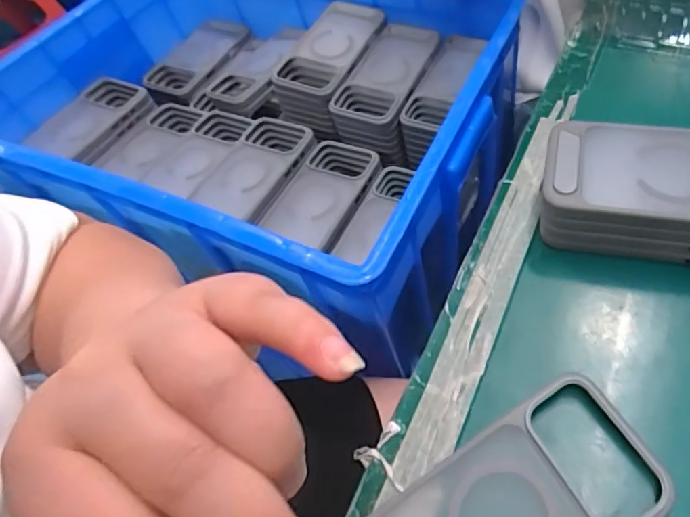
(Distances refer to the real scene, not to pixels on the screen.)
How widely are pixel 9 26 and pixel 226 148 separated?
6.062 feet

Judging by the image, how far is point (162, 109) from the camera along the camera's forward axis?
28.05 inches

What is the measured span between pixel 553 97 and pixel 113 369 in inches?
16.14

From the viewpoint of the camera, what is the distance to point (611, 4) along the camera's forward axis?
1.575ft

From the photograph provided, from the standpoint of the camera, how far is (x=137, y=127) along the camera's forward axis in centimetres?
69.5

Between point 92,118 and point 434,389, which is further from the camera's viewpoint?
point 92,118

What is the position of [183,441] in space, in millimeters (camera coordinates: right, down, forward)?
(-35, 41, 137)

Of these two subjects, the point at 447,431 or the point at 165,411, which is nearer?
the point at 165,411

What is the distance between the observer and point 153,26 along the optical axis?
78.6 centimetres

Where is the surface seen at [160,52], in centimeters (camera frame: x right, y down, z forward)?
(-27.2, -31.8, 81.6)

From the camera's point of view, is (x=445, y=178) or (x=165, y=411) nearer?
(x=165, y=411)

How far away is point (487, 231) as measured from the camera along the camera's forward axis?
37.3 cm

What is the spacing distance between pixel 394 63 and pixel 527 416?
0.447 metres

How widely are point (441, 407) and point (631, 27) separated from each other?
403mm

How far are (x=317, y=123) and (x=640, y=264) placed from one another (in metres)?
0.432

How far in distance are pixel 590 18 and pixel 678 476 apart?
42.6cm

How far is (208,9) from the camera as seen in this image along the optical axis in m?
0.822

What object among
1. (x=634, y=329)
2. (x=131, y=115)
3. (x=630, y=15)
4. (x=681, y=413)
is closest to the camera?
(x=681, y=413)

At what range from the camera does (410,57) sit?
0.594m

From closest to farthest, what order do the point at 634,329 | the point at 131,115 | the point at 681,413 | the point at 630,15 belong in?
the point at 681,413
the point at 634,329
the point at 630,15
the point at 131,115

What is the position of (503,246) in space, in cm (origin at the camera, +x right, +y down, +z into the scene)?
(11.6, -0.9, 36.2)

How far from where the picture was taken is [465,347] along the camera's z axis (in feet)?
1.094

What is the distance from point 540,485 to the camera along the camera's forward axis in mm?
269
